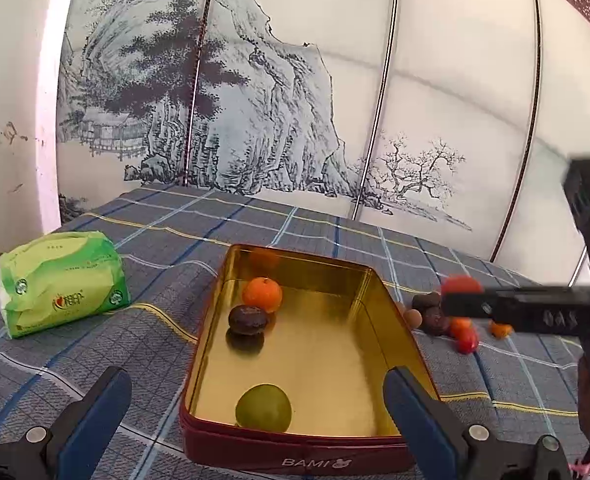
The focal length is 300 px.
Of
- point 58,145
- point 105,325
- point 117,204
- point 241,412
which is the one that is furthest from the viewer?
point 58,145

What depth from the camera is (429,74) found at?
701mm

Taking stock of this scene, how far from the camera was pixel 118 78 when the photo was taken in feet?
2.235

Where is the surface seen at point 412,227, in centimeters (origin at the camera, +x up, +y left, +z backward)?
(4.5, -35.0, -85.7)

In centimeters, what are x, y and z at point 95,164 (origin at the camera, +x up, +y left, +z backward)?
(25.8, 60.8, -78.1)

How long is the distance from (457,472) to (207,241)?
0.440 metres

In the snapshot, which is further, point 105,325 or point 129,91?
point 129,91

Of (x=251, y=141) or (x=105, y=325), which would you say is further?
(x=251, y=141)

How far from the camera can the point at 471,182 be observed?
2.572ft

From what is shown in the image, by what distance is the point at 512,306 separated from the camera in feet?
0.488

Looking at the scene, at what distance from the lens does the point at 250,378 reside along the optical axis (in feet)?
0.746

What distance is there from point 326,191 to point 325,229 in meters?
0.255

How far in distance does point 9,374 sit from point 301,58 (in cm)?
84.2

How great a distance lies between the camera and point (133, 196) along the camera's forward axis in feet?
1.949

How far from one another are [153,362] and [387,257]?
449 mm

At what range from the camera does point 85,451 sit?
0.051 metres

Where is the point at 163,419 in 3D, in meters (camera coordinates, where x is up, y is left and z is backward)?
(-0.122, 0.089, -0.167)

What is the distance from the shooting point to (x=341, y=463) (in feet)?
0.481

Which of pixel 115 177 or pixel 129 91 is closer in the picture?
pixel 129 91

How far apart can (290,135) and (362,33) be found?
1.206 ft

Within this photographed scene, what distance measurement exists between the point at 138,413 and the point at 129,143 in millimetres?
817

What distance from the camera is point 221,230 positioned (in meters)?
0.504

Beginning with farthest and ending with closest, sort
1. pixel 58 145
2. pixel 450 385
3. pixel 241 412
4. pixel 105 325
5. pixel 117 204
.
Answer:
1. pixel 58 145
2. pixel 117 204
3. pixel 450 385
4. pixel 105 325
5. pixel 241 412
